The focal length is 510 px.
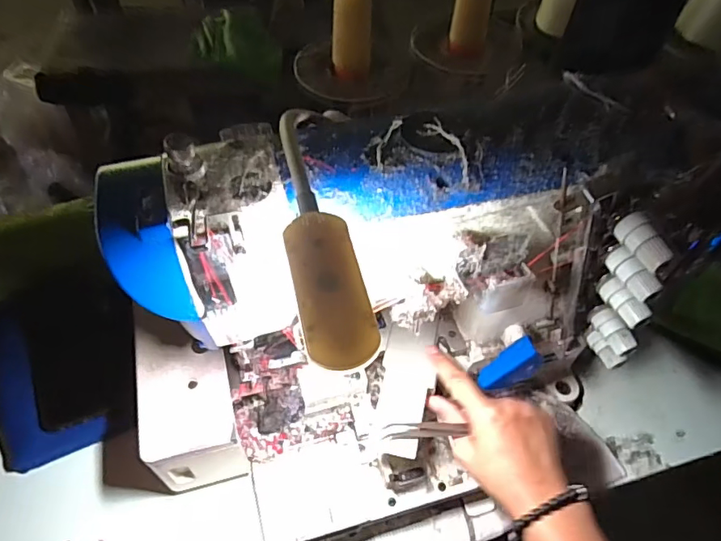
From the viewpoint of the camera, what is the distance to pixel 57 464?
0.494 meters

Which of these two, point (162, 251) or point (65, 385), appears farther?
point (65, 385)

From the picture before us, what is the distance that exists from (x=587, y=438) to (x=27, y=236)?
0.629m

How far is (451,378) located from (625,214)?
7.86 inches

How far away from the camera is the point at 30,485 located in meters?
0.485

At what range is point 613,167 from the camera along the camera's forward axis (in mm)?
283

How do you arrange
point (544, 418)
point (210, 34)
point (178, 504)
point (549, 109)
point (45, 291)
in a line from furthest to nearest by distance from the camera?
point (210, 34) > point (45, 291) > point (178, 504) > point (544, 418) > point (549, 109)

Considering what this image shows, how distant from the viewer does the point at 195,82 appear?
135.9 centimetres

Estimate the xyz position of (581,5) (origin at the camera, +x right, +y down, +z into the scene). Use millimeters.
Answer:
(173, -207, 409)

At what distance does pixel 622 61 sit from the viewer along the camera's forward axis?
1.306 ft

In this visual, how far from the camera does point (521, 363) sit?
0.443 m

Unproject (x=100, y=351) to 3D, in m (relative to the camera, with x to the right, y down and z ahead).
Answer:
(-0.263, 0.082, 0.519)

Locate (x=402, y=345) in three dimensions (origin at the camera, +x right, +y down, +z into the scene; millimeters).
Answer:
(39, 69, 472)

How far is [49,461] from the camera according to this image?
495mm

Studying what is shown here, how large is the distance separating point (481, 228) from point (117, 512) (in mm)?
424

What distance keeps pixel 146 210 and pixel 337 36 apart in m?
0.341

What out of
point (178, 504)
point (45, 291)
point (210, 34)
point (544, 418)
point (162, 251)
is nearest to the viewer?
point (162, 251)

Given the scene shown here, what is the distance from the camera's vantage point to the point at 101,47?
5.227 ft

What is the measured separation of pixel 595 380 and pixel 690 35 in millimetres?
381

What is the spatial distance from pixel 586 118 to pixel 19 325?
583 millimetres

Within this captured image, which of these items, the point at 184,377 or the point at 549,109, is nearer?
the point at 549,109

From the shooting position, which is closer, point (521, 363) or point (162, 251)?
point (162, 251)

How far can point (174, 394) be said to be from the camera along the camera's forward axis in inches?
17.44
